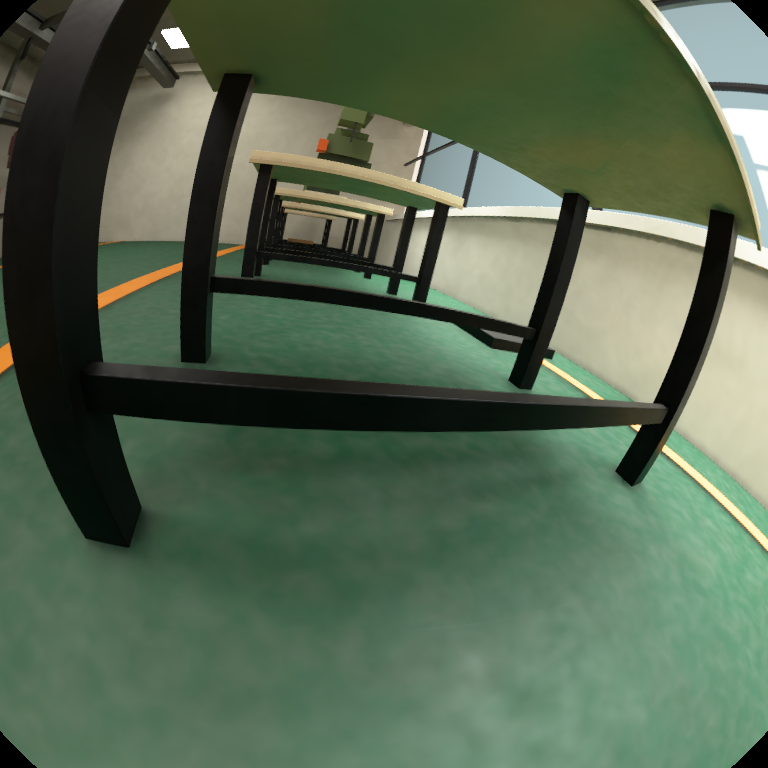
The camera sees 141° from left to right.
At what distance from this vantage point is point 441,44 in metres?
0.280

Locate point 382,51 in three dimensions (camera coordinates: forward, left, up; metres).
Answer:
(0.327, 0.003, 0.591)

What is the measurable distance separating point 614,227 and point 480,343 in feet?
4.041

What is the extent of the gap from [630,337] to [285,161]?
213.1 centimetres

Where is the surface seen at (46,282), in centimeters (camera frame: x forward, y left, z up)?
(12.0, 24.4, 7.3)

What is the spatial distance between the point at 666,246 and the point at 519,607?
192.0 centimetres

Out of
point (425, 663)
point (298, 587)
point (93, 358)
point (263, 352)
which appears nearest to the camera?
point (93, 358)

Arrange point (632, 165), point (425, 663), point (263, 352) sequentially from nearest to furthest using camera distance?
point (425, 663), point (632, 165), point (263, 352)

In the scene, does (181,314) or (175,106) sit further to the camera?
(175,106)

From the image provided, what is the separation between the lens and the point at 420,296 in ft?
6.269

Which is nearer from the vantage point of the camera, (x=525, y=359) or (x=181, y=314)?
(x=181, y=314)

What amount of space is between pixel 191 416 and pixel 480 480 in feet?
1.591

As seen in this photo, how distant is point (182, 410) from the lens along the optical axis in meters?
0.223

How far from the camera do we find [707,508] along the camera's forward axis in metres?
0.526

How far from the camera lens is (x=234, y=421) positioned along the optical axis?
9.51 inches

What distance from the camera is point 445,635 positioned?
10.32 inches

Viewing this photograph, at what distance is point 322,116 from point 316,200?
4.258 metres

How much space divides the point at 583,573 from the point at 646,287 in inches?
67.53

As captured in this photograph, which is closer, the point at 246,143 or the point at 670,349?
the point at 670,349

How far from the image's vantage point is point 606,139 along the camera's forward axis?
38.3 cm

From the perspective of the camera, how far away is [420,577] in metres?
0.334

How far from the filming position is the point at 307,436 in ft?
1.807

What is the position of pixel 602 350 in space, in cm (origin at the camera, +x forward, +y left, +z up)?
(159.0, -134.7, 20.6)
